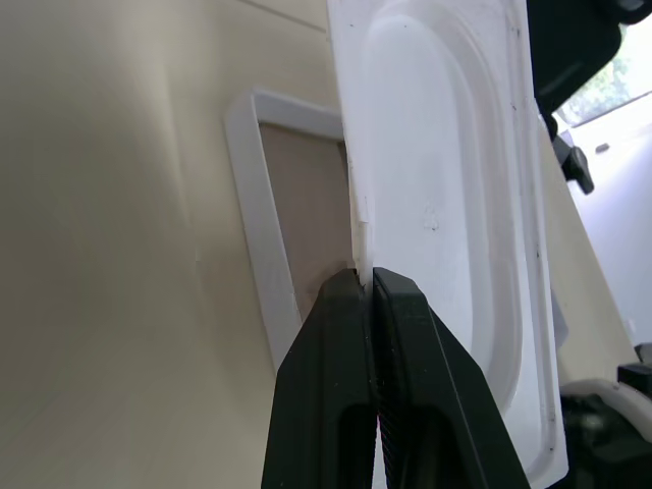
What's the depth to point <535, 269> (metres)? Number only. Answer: 0.166
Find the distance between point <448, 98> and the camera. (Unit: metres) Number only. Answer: 0.160
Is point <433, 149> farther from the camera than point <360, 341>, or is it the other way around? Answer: point <433, 149>
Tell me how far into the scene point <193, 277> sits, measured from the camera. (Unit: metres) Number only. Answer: 0.149
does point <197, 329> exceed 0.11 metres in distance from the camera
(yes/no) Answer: Yes
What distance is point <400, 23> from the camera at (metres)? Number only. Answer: 0.147
